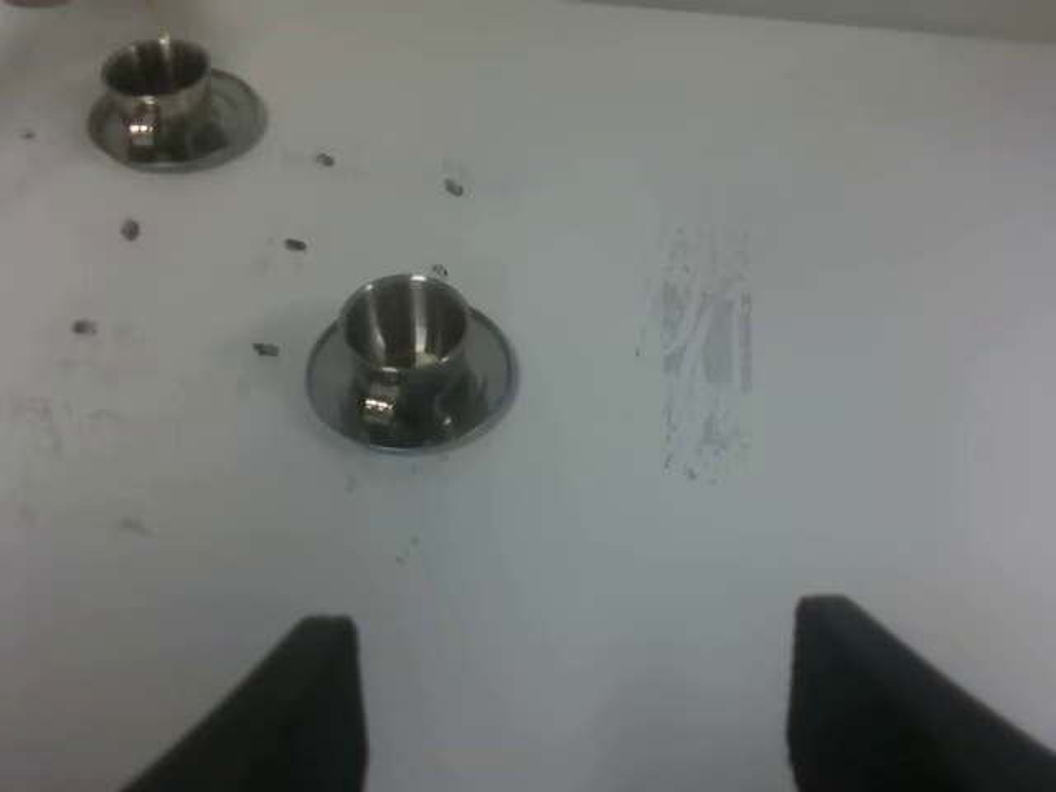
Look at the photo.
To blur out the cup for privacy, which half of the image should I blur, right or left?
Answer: left
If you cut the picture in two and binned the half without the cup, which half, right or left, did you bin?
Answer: right
